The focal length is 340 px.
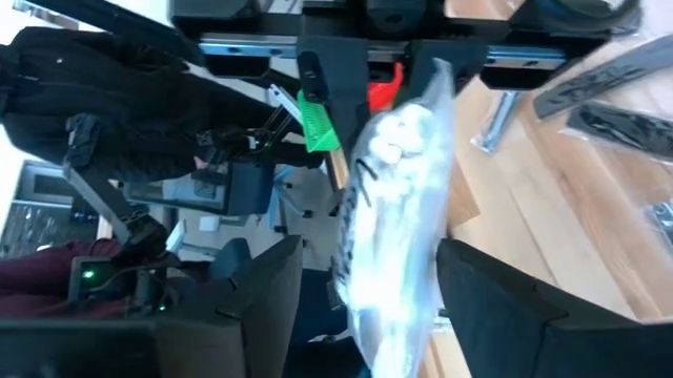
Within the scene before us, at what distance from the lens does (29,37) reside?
3.862 feet

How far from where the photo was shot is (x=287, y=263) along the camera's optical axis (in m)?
0.09

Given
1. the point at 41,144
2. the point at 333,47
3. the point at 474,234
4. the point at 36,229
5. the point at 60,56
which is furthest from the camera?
the point at 36,229

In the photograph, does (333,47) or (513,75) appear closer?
(333,47)

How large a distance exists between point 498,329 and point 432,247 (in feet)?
0.10

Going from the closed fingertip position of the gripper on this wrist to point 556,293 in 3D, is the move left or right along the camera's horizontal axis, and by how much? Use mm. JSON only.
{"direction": "right", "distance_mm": 33}

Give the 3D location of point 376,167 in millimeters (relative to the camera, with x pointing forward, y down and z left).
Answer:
(95, -6, -11)

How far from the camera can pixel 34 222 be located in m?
4.15

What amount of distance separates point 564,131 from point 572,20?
0.27 m

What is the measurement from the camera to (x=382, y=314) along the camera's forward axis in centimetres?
9.8

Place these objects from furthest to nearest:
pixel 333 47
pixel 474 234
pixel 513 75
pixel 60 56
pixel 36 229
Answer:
pixel 36 229, pixel 60 56, pixel 474 234, pixel 513 75, pixel 333 47

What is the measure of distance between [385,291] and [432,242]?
1.9cm

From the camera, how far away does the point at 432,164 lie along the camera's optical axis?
3.60 inches

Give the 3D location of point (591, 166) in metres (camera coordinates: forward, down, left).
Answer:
(0.327, -0.023, -0.246)

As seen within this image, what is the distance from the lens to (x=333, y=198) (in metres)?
0.63

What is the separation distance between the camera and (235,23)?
14.7 centimetres

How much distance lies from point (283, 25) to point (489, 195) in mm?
336

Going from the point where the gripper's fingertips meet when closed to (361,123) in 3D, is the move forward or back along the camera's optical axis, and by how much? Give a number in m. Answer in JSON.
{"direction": "forward", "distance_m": 0.032}

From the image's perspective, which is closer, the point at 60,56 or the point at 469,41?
the point at 469,41

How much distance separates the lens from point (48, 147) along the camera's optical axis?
107.4 centimetres

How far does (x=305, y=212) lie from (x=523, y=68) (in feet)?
6.70

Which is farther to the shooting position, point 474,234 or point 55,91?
point 55,91

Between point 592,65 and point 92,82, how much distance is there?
142.2 centimetres

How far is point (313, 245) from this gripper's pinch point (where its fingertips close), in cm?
201.3

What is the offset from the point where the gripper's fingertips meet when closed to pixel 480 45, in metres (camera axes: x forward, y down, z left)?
(0.024, -0.075, -0.045)

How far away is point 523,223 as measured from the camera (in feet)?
1.22

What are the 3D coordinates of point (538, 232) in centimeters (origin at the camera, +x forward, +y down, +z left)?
(35.5, 4.4, -21.1)
